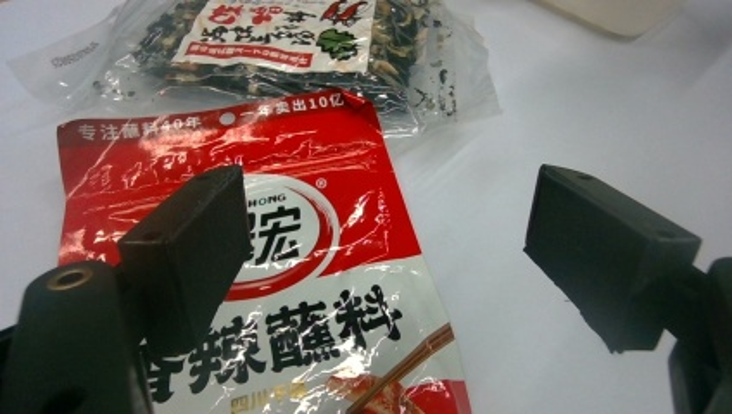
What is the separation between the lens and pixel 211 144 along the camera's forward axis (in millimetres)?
190

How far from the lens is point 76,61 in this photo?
236 millimetres

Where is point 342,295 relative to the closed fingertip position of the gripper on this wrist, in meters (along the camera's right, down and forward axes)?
(-0.015, 0.043, 0.053)

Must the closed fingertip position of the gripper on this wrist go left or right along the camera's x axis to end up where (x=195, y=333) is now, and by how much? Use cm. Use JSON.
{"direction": "left", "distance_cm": 3.9}

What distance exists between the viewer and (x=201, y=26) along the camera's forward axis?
0.809 ft

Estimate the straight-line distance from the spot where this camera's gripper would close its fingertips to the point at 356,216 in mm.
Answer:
79

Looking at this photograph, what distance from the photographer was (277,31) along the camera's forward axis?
0.244 meters

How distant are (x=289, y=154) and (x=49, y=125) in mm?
144

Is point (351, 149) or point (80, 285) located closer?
point (80, 285)

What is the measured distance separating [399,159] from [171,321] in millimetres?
163

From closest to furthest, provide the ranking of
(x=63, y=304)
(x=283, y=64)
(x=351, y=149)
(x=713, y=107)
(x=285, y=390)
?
(x=63, y=304) < (x=285, y=390) < (x=351, y=149) < (x=283, y=64) < (x=713, y=107)

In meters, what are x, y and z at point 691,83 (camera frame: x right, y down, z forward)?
(0.253, -0.096, 0.289)

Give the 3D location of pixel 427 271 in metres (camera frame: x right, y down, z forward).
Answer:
(0.028, 0.030, 0.175)

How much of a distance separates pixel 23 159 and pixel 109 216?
0.243ft

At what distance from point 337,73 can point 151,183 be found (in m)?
0.118

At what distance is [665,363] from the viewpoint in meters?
0.160

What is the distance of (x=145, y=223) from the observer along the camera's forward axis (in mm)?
75

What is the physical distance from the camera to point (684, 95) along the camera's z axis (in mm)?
278

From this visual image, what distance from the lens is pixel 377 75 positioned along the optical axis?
226mm

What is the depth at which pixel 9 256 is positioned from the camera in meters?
0.164

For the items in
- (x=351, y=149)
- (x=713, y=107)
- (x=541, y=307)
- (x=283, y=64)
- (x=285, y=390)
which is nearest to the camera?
(x=285, y=390)

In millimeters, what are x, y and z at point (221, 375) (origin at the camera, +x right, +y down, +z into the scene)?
(-53, 61, 136)

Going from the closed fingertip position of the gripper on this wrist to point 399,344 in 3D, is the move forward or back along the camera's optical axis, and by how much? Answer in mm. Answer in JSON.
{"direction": "forward", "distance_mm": 40}

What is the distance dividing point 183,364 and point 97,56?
21.8 cm

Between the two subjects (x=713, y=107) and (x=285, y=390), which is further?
(x=713, y=107)

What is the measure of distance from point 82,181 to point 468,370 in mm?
192

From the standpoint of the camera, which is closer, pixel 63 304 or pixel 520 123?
pixel 63 304
